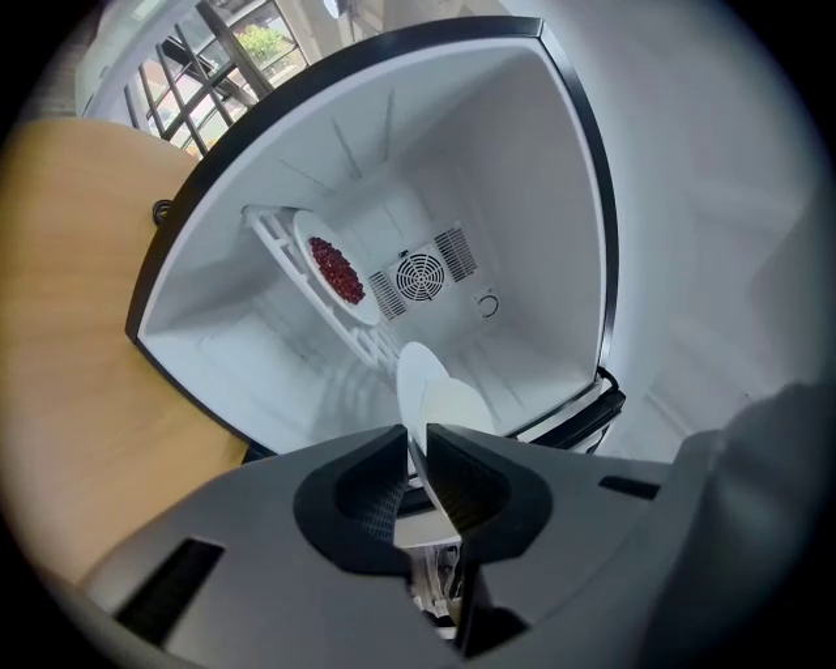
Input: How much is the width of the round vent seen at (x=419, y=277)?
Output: 7.8cm
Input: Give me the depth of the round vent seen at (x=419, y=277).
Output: 32.0cm
